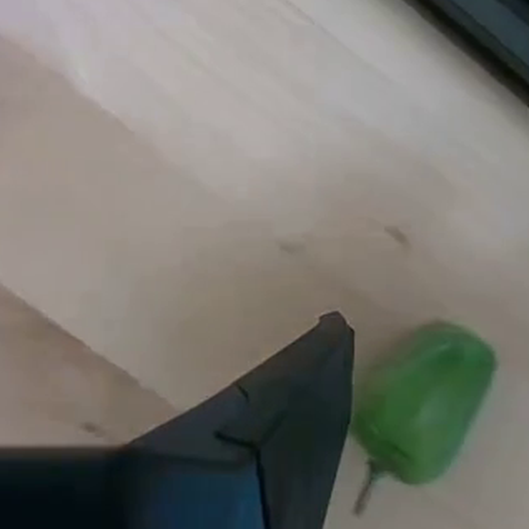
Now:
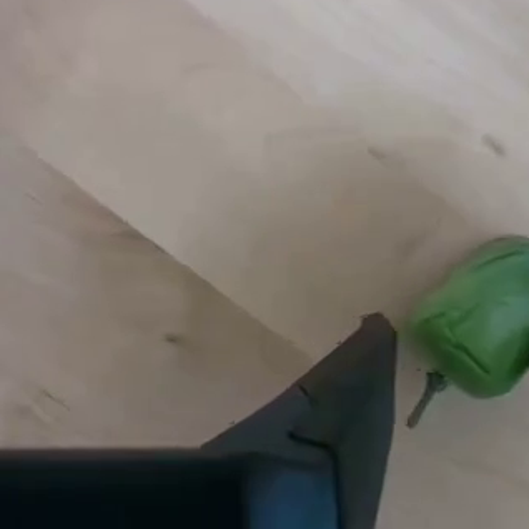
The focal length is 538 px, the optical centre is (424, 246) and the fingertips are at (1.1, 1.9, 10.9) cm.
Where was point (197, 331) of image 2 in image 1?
[114, 420]
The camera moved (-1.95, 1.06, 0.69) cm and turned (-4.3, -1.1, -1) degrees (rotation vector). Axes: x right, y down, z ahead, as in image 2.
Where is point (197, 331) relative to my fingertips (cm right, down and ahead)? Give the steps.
Same point in image 1: (114, 420)
Lens distortion: small
With the camera's turn undone = (114, 420) rotated by (4.3, 1.1, 1) degrees = (131, 370)
Disparity in x = 131 − 197 = -66 px
Pixels from centre = 131 − 424 = -293 px
Depth = (focal length × move right − pixels from centre × move ahead) ÷ disparity = (538 × (-1.95) − (-293) × 0.69) ÷ (-66) = (-1049.1 − (-202.17)) ÷ (-66) = -846.93 ÷ (-66) = 12.8 cm
Right of the camera = (x − centre x) × depth ÷ focal length = (197 − 424) × 12.8 ÷ 538 = -5.4 cm
Down from the camera = (y − centre y) × depth ÷ focal length = (331 − 246) × 12.8 ÷ 538 = 2.0 cm
Offset = (right, down, depth) − fingertips = (-5.4, 2.0, 12.8) − (1.1, 1.9, 10.9) = (-6.5, 0.1, 1.9) cm
Would closing now pinch that exact spot? no
